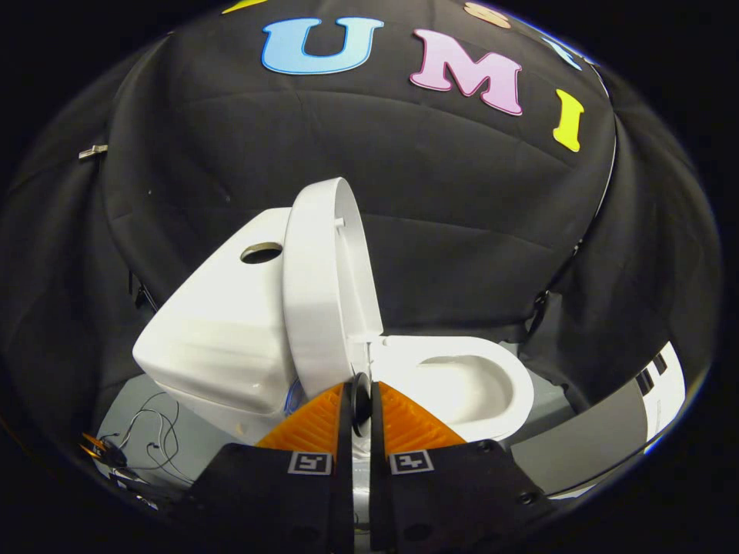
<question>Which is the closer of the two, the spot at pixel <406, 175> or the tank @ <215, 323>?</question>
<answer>The tank @ <215, 323></answer>
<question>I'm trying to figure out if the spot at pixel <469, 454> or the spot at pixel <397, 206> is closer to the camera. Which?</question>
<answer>The spot at pixel <469, 454></answer>
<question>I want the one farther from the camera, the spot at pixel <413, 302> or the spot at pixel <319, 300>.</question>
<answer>The spot at pixel <413, 302></answer>
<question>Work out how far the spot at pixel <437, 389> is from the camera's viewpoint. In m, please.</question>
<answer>0.601 m</answer>
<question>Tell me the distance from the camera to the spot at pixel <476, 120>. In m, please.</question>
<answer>0.522 m</answer>
